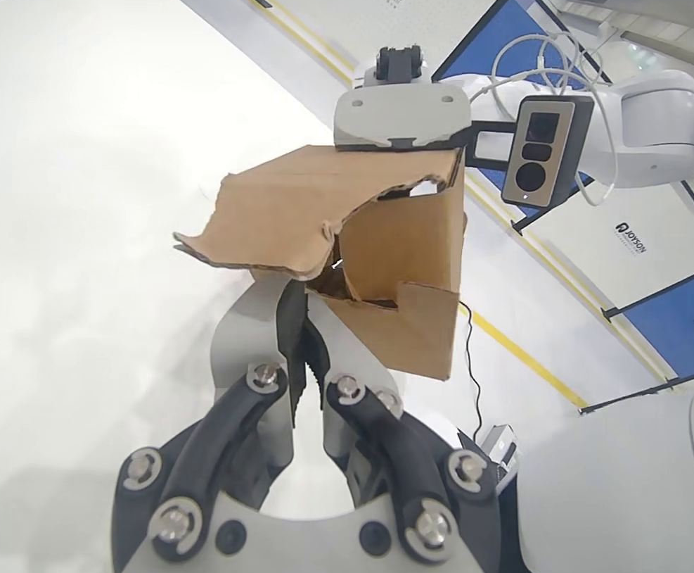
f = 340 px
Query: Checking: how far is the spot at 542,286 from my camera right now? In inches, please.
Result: Approximately 111.0 in.
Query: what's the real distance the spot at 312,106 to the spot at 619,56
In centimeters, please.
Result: Approximately 243.2 cm.
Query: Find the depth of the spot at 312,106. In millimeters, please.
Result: About 2038 mm from the camera.
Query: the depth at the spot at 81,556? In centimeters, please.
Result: I'd estimate 14.9 cm.
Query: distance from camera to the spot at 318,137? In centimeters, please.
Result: I'd estimate 56.1 cm.
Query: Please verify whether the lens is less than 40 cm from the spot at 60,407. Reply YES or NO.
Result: YES
